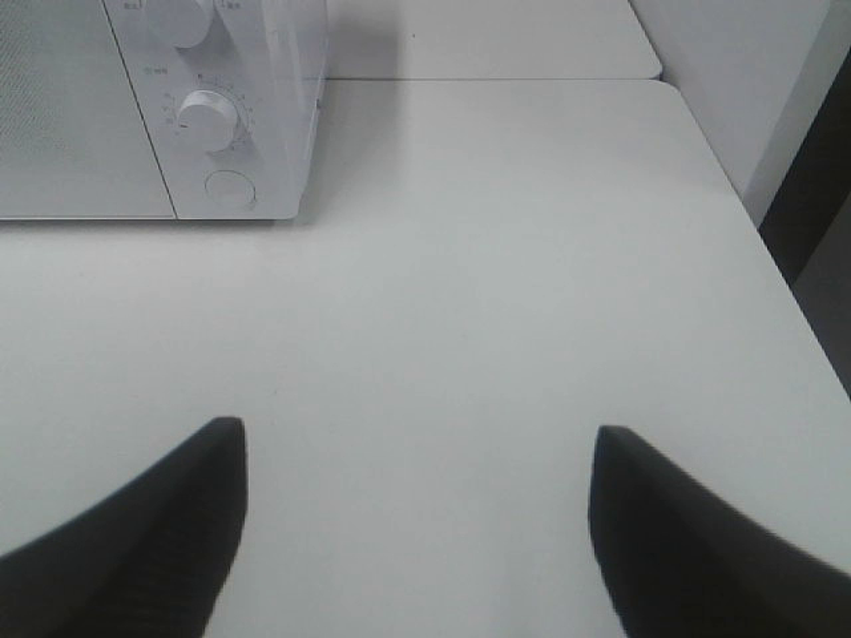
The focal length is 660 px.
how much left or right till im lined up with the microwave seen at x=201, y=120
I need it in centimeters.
left by 13.9 cm
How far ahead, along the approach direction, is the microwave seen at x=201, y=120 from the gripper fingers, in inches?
about 13.7 in
